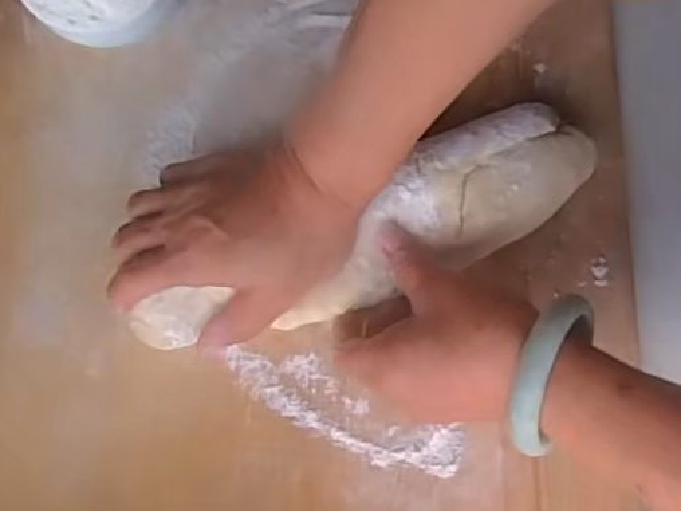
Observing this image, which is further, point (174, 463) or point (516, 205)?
point (174, 463)

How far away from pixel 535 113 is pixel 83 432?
0.313 metres

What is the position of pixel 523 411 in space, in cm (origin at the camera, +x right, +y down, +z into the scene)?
(8.0, 6.8, 33.0)

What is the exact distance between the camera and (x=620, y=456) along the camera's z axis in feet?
0.980

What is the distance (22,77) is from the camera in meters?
0.494

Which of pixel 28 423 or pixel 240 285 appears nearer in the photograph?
pixel 240 285

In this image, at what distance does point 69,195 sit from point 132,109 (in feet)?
0.210

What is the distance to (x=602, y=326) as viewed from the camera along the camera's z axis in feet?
1.447

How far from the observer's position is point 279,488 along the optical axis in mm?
442

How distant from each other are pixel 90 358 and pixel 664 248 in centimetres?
35.1

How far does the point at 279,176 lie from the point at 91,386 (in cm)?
17.2

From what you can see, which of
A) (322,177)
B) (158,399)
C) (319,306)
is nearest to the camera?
(322,177)

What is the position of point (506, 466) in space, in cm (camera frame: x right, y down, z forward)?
(9.5, 12.0, 43.4)

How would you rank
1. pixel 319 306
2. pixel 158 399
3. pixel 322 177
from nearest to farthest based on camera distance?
1. pixel 322 177
2. pixel 319 306
3. pixel 158 399

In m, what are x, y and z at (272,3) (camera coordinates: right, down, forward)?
(-0.043, -0.162, 0.490)

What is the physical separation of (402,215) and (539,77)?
146 millimetres

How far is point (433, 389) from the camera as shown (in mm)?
369

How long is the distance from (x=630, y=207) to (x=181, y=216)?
27.3cm

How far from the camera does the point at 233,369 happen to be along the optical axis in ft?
1.478

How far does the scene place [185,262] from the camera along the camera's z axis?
1.285 feet

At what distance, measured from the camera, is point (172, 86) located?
48.5 cm

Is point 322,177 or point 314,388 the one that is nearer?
point 322,177

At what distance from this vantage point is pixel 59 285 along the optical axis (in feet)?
1.513
